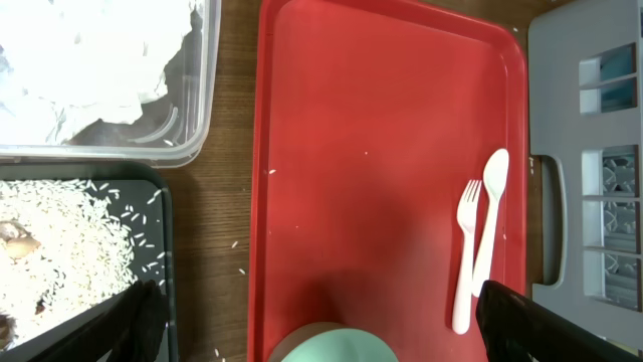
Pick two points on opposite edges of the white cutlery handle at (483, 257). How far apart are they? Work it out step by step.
Real size ≈ 10.2 cm
Opposite edges: (477, 296), (493, 200)
Apparent size = √((493 - 477)² + (296 - 200)²) = 97 px
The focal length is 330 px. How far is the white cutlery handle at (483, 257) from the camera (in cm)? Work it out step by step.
Distance from the camera = focal length · real size / apparent size = 330 · 10.2 / 97 = 34.7 cm
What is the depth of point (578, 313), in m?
0.34
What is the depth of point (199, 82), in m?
0.25
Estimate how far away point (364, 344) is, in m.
0.26
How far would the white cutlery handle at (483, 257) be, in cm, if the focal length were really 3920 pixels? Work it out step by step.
Distance from the camera = focal length · real size / apparent size = 3920 · 10.2 / 97 = 412.2 cm
